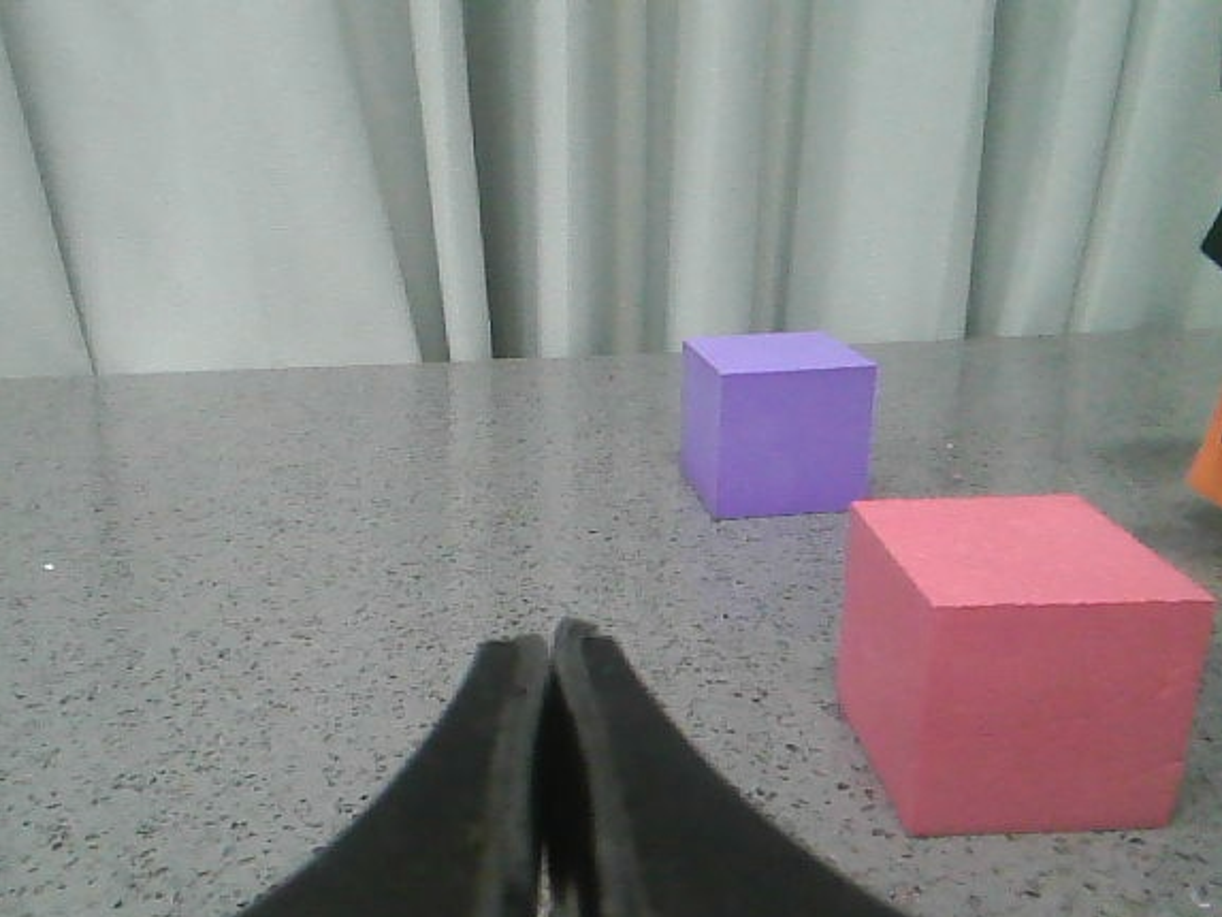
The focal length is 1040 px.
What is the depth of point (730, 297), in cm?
66.5
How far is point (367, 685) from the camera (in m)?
0.304
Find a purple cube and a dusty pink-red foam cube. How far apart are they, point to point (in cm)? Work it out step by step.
Purple cube: at (773, 404), depth ≈ 39.7 cm
Dusty pink-red foam cube: at (1024, 649), depth ≈ 22.3 cm
Difference across the image ≈ 6.4 cm
Depth difference = 39.7 − 22.3 = 17.4 cm
Total distance = √(difference across the image² + depth difference²) = √(6.4² + 17.4²) = 18.5 cm
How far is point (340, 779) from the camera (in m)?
0.264
